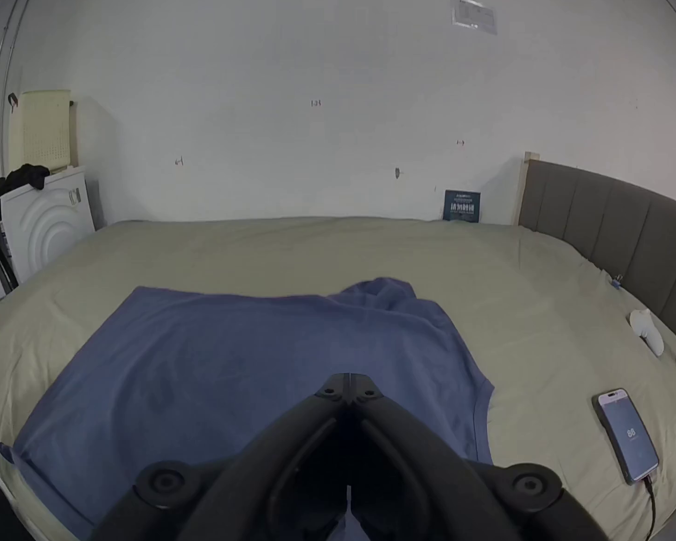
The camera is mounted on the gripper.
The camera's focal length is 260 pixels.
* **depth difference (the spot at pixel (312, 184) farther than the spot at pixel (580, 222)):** 45.2 cm
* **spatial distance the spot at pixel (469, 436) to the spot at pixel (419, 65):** 118.4 cm
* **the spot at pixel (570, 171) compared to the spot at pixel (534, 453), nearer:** The spot at pixel (534, 453)
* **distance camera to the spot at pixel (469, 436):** 24.4 cm
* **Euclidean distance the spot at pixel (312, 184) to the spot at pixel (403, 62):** 64.1 cm
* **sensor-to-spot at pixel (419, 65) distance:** 81.3 cm
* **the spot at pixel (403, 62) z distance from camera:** 81.5 cm
